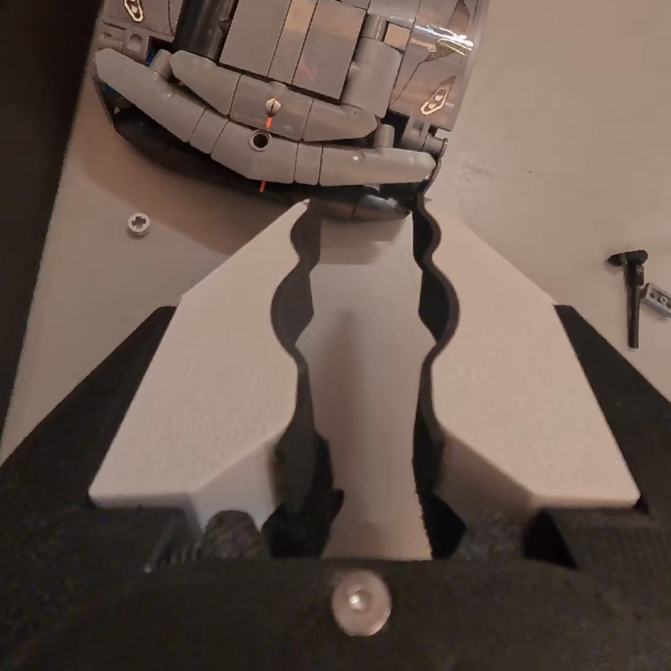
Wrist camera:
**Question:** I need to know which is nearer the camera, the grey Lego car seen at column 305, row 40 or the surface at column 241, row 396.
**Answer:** The surface at column 241, row 396

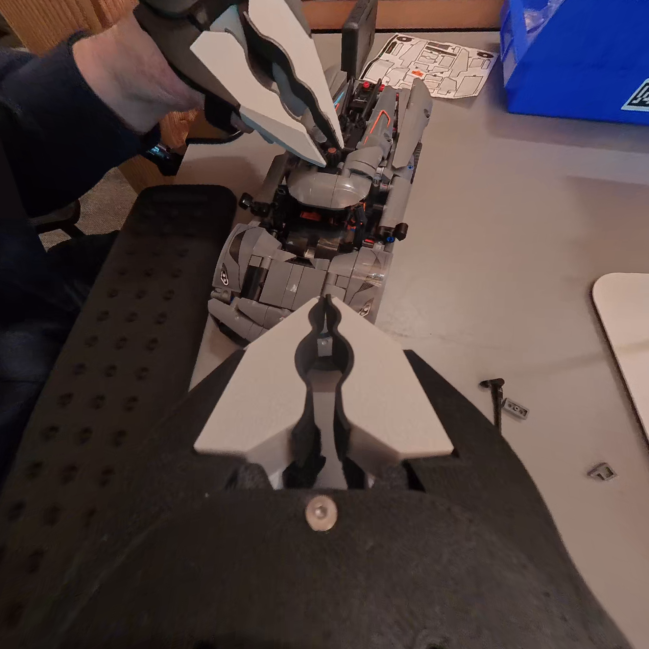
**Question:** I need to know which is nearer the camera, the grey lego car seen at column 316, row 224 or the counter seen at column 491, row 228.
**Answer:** The grey lego car

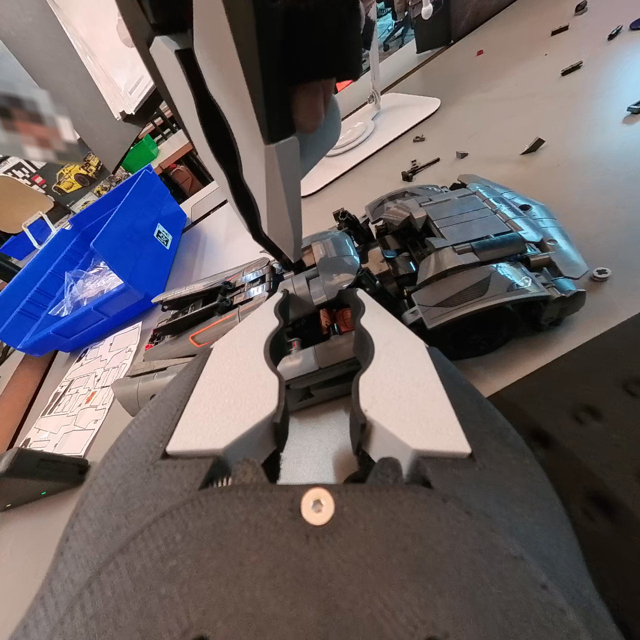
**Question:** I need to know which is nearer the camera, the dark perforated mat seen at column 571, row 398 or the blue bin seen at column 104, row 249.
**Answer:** The dark perforated mat

